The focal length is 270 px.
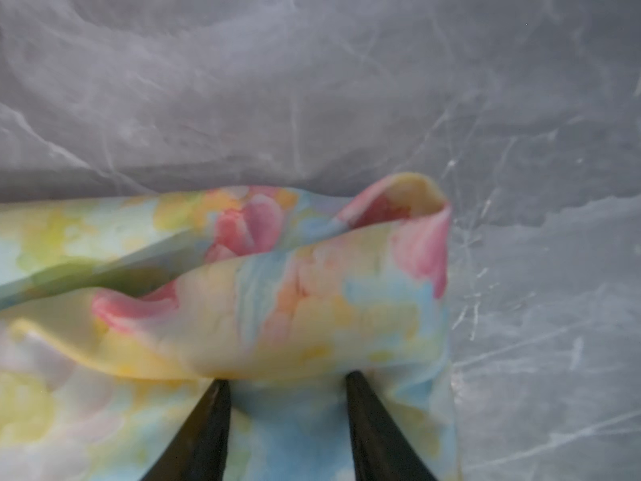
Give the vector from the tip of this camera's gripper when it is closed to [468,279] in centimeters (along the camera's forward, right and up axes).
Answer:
(0.5, 6.3, 3.6)

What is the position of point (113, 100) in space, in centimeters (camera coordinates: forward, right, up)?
(8.7, -7.5, 4.7)

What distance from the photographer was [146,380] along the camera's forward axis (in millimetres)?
84

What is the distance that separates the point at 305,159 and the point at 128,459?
0.115 m

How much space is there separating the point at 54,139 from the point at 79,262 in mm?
45

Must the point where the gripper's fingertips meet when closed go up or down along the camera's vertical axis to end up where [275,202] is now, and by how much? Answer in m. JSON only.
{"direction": "up", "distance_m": 0.060}

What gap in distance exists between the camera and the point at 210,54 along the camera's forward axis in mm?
86

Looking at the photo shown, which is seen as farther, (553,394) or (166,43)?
(553,394)

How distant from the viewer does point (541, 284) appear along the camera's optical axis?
0.101 metres

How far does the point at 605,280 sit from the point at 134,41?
175mm

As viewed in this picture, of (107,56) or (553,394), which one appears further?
(553,394)

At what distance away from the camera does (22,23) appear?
3.25 inches

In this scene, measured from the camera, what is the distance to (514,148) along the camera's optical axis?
0.308ft

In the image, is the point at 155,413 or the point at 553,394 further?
the point at 553,394

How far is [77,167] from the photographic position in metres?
0.090

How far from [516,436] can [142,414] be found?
0.133 meters

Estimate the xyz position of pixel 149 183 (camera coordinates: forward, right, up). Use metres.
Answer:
(0.092, -0.063, 0.020)

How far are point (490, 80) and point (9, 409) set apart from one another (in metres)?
0.186

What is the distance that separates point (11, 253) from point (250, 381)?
9.5cm

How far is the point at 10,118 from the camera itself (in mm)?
87

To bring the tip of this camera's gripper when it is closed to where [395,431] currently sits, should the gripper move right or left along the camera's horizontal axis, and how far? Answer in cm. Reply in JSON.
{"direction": "right", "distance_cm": 3.1}

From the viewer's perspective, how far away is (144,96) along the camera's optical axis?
0.088 metres

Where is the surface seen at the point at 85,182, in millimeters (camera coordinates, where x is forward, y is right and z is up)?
(91, -89, 21)

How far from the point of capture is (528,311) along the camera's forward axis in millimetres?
102

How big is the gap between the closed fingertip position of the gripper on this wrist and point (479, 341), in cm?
7.0
